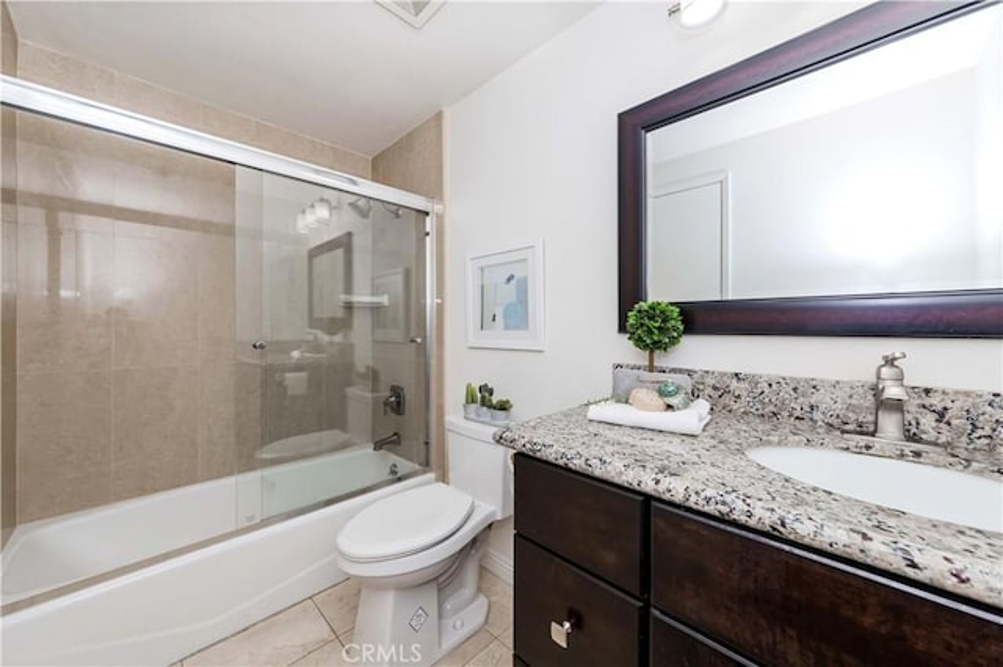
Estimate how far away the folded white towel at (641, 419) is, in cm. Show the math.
Endpoints: (586, 416), (710, 416)
True span ≈ 28.4 cm
Apparent span = 710 - 586 = 124 px
Focal length ≈ 380 px
Distance = focal length * true span / apparent span = 380 * 28.4 / 124 = 87.0 cm
